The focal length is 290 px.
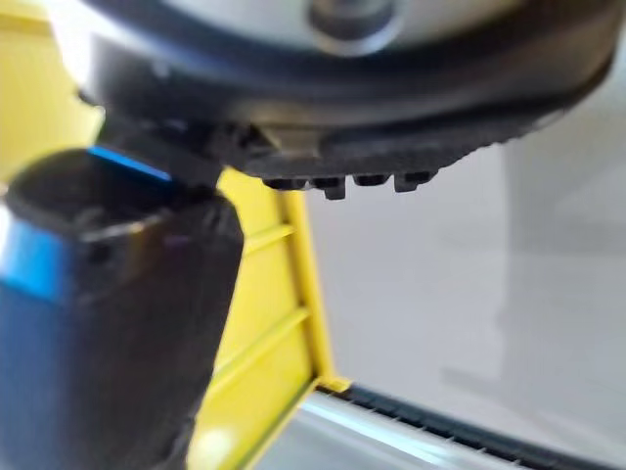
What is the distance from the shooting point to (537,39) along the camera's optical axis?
4.4 cm

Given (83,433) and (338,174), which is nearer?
(83,433)

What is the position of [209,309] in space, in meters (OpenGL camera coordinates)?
(-0.023, -0.014, -0.061)

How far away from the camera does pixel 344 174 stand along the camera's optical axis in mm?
76

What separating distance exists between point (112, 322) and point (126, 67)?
38 millimetres

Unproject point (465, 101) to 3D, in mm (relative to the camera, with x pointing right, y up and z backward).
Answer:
(25, 25, -51)

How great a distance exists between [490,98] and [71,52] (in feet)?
0.216

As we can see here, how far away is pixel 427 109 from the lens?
0.172 feet

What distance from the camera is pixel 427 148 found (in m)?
0.063

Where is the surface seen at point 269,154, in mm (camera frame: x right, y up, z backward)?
(-11, 18, -60)

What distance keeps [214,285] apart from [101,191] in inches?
1.01

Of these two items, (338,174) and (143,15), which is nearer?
(143,15)

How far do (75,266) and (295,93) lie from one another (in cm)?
4.0

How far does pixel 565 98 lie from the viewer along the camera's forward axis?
0.180ft

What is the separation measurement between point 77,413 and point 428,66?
0.079 metres

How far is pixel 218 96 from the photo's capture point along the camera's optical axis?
0.045m

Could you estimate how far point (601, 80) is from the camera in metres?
0.061

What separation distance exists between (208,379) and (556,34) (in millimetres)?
96

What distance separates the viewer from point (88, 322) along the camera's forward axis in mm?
43

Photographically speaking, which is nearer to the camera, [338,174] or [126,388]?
[126,388]

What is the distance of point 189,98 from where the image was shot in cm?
4.5
